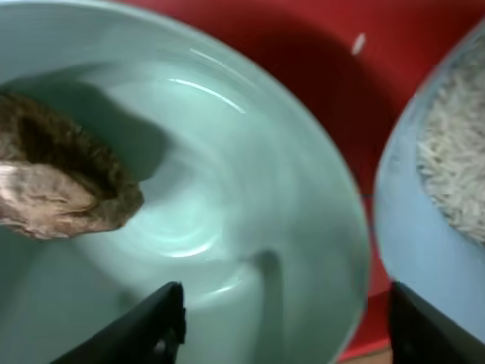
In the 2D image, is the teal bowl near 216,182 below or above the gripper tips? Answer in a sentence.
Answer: In the 2D image, the teal bowl near 216,182 is above the gripper tips.
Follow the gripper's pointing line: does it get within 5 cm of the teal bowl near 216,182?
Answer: yes
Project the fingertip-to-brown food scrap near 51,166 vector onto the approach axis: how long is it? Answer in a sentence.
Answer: To be level with the brown food scrap near 51,166, the gripper must still advance 0.5 cm.
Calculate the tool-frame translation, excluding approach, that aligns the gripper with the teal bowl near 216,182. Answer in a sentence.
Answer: To line the gripper up with the teal bowl near 216,182 in its own frame, it should move 2.5 cm left and 2.1 cm up.
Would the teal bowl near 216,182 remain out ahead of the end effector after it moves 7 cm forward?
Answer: no
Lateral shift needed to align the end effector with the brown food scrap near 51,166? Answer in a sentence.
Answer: Seen from the wrist camera, the brown food scrap near 51,166 is offset from the fingertips by 5.9 cm left.
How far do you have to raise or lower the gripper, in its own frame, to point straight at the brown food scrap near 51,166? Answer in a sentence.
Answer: Aligning the fingers with the brown food scrap near 51,166, as seen in the wrist camera, takes a vertical move of 4.0 cm up.
